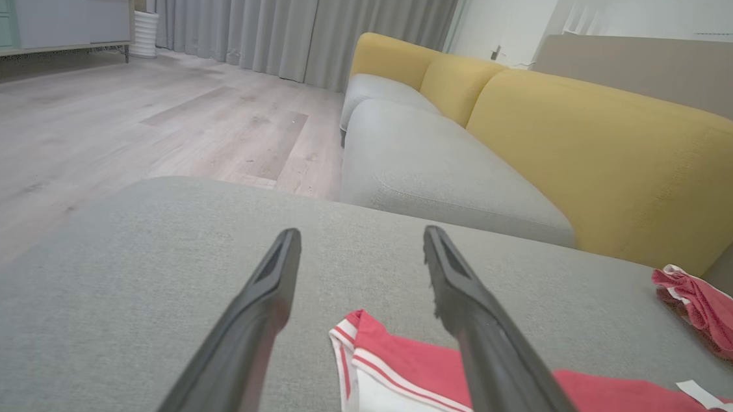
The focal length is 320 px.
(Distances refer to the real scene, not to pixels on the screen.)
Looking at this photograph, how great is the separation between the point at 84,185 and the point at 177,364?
1.08 metres

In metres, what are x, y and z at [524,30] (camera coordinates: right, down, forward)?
(0.976, -1.087, 1.964)

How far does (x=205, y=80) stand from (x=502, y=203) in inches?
104.57

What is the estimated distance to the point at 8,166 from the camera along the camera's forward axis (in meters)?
0.94

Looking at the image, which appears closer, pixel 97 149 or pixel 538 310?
pixel 538 310

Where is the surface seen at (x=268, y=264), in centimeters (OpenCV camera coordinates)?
(-2.7, 1.6, 8.8)

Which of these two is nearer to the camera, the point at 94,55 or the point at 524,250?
the point at 524,250

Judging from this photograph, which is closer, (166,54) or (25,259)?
(25,259)

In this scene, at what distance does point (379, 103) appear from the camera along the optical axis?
152.7 cm

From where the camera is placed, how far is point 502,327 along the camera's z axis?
0.07 meters

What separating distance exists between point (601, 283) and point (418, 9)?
3.70 metres

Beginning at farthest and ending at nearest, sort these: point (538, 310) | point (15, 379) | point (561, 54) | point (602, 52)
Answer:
point (561, 54)
point (602, 52)
point (538, 310)
point (15, 379)

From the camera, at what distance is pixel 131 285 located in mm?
270

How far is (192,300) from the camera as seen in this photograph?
0.884 ft

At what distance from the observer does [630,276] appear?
0.53 m

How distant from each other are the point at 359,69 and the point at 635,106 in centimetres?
238.2

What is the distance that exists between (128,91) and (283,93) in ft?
4.25

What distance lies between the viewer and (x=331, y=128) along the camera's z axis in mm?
2256

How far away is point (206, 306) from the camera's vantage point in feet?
0.88

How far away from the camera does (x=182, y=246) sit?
32.8cm

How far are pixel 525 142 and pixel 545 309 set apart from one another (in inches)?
37.80

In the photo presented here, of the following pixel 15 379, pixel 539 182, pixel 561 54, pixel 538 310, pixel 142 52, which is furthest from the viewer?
pixel 142 52

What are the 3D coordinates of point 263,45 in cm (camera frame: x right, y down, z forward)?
(-113.5, -176.9, 346.6)
